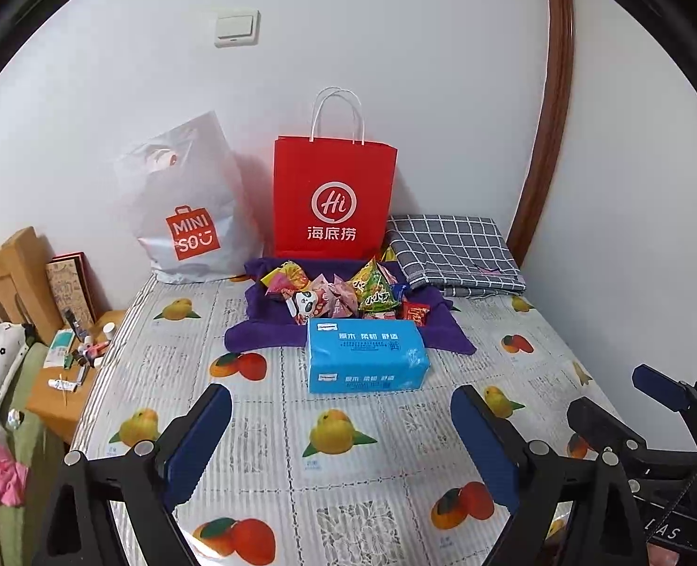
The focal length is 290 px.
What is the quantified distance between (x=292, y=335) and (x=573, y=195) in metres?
0.762

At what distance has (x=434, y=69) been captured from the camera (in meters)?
0.496

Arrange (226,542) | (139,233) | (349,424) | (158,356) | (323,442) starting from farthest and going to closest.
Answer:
(139,233)
(158,356)
(349,424)
(323,442)
(226,542)

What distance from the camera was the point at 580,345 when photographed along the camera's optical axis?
0.562 m

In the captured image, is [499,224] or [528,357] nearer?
[528,357]

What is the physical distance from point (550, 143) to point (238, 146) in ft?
2.594

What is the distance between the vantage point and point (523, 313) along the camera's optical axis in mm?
574

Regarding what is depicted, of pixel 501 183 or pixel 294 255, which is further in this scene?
pixel 501 183

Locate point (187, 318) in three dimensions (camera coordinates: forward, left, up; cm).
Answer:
(43.1, 27.2, -5.6)

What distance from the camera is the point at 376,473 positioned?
10.34 inches

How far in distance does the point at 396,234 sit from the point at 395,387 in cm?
37.8

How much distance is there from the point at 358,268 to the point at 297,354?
0.819 ft

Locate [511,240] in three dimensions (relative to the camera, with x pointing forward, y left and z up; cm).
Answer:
(78.5, -50.1, 13.8)

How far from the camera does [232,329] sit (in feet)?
1.276

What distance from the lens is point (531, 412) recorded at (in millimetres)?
342

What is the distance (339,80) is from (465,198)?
16.89 inches

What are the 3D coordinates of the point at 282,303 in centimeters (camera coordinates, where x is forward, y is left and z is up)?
(48.3, 11.1, -3.5)

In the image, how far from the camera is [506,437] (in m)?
0.070

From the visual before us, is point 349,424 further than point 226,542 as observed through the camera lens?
Yes

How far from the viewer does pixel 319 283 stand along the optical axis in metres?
0.512

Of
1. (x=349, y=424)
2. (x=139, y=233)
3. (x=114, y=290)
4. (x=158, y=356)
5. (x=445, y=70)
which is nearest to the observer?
(x=349, y=424)

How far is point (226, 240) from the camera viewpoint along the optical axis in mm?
489

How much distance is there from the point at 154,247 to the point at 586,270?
38.45 inches
